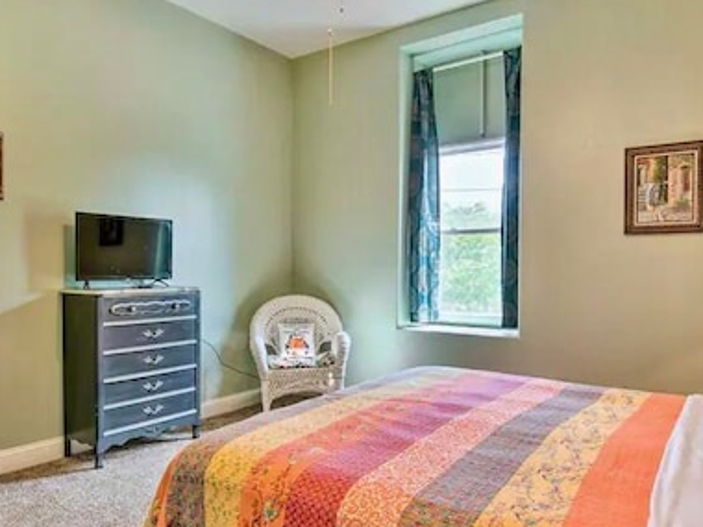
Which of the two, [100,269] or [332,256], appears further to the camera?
[332,256]

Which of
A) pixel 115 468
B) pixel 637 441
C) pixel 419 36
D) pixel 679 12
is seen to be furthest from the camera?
pixel 419 36

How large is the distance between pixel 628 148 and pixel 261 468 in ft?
10.8

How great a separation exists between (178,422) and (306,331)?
4.60 ft

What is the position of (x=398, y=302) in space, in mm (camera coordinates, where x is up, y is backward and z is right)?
(-313, -4793, 352)

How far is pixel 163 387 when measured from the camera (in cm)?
365

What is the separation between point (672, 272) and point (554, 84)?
1417mm

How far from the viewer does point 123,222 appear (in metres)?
3.63

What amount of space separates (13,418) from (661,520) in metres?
3.20

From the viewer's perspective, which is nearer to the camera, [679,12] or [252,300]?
[679,12]

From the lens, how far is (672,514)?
1.37 m

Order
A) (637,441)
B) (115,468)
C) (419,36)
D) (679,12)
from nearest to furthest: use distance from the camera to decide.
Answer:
1. (637,441)
2. (115,468)
3. (679,12)
4. (419,36)

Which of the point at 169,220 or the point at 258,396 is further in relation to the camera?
the point at 258,396

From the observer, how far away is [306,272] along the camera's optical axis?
531 centimetres

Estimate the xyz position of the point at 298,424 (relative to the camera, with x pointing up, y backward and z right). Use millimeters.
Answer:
(-549, -1993, -185)

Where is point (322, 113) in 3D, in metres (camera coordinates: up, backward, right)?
(1.30, -5.23, -0.27)

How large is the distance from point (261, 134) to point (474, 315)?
231 centimetres

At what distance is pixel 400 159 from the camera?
4871mm

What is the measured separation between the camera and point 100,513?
2.65 metres

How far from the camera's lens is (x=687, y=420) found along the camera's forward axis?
7.22ft

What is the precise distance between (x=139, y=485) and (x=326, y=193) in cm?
298

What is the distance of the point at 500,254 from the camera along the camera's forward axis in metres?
4.70

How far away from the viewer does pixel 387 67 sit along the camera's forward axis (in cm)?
487
